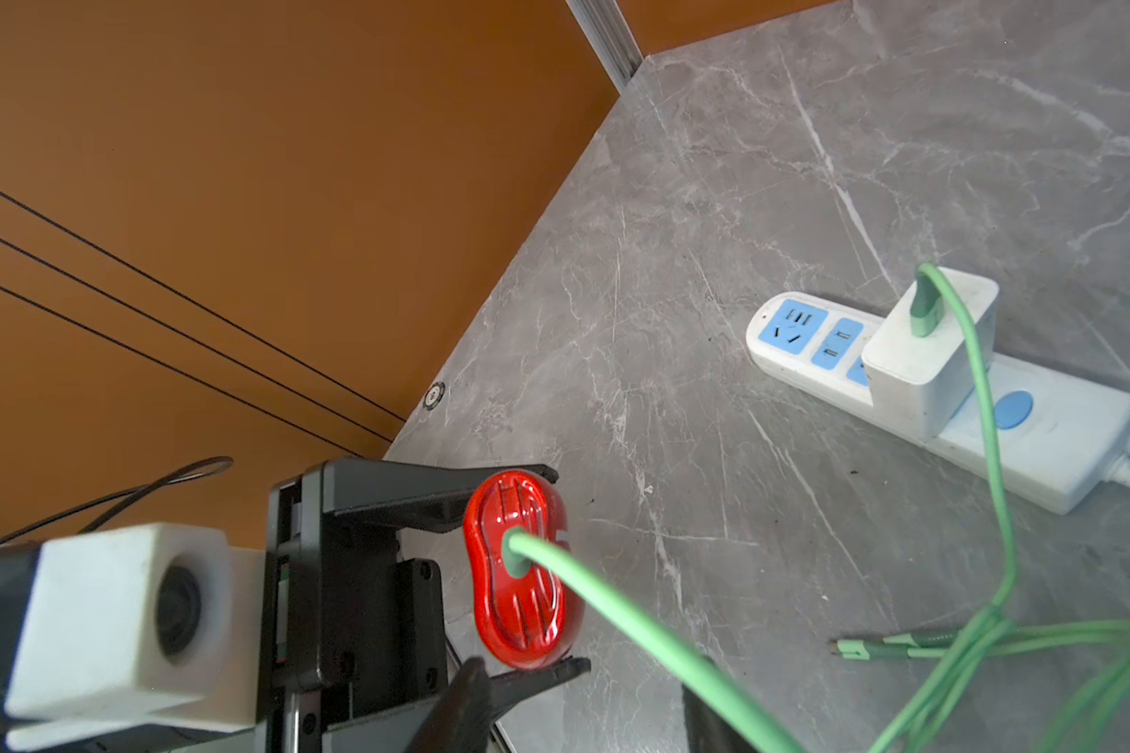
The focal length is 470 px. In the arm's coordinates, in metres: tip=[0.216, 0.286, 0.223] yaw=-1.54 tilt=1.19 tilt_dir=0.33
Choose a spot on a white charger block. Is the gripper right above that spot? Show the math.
White charger block: at (928, 351)
Going straight down, the gripper lands at: (841, 743)
Offset right in the image ≈ 0.092 m
Offset up in the image ≈ 0.127 m
Image right, in the arm's axes = (cos(yaw), sin(yaw)) = (cos(-1.54), sin(-1.54)) = (0.031, -1.000)
Image up, in the arm's axes = (-sin(yaw), cos(yaw)) = (1.000, 0.031)
Move = offset right × image right + offset up × image up = 0.092 × (0.031, -1.000) + 0.127 × (1.000, 0.031) = (0.130, -0.088) m
New position = tip + move = (0.216, 0.286) + (0.130, -0.088) = (0.346, 0.198) m
Distance to move = √(0.130² + (-0.088)²) = 0.157 m
Lined up (within 0.02 m)? 0.157 ≥ 0.02, so no
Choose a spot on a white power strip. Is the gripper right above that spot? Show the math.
White power strip: at (1053, 431)
Going straight down, the gripper lands at: (841, 743)
Offset right in the image ≈ 0.126 m
Offset up in the image ≈ 0.105 m
Image right, in the arm's axes = (cos(yaw), sin(yaw)) = (cos(-1.54), sin(-1.54)) = (0.031, -1.000)
Image up, in the arm's axes = (-sin(yaw), cos(yaw)) = (1.000, 0.031)
Move = offset right × image right + offset up × image up = 0.126 × (0.031, -1.000) + 0.105 × (1.000, 0.031) = (0.109, -0.123) m
New position = tip + move = (0.216, 0.286) + (0.109, -0.123) = (0.325, 0.163) m
Distance to move = √(0.109² + (-0.123)²) = 0.164 m
Lined up (within 0.02 m)? 0.164 ≥ 0.02, so no
